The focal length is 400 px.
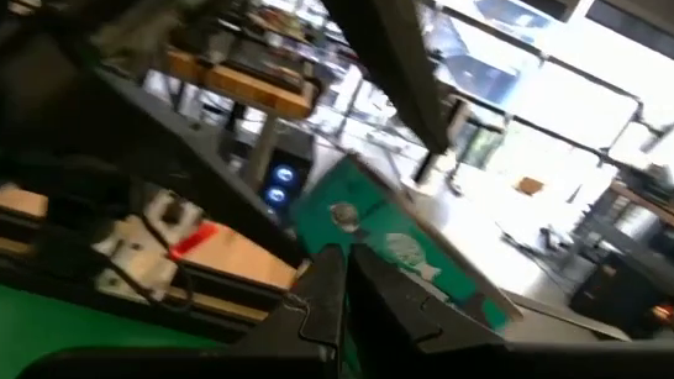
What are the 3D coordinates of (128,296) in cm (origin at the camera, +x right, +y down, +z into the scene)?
(-17.2, 8.9, 32.0)

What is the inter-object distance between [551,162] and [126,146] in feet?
15.416

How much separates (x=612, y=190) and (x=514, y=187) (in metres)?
1.069

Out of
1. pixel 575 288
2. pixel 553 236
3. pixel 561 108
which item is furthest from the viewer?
pixel 561 108

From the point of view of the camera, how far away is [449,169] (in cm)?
423.4

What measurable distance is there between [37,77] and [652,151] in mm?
4375

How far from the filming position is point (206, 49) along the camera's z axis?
130.7 centimetres

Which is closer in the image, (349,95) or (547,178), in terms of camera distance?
(349,95)

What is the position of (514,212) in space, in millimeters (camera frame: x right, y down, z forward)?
(1690, 225, 3921)

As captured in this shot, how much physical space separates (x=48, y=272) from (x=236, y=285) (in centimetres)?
15.7

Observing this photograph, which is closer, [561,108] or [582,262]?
[582,262]

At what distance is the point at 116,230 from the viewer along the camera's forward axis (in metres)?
0.331

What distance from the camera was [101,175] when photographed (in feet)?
0.899

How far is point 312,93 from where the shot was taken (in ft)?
4.768

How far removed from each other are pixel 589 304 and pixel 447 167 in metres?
1.886

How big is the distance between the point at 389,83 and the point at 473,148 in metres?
4.370

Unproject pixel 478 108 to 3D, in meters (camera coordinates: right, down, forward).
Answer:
(1.427, -0.825, 4.151)

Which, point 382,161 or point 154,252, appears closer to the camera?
point 154,252

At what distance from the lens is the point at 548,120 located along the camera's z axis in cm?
414.9

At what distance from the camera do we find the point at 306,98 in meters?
1.370

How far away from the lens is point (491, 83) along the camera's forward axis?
4083 millimetres

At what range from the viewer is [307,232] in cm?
11.5

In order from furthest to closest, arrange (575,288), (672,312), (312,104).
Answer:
(575,288)
(672,312)
(312,104)
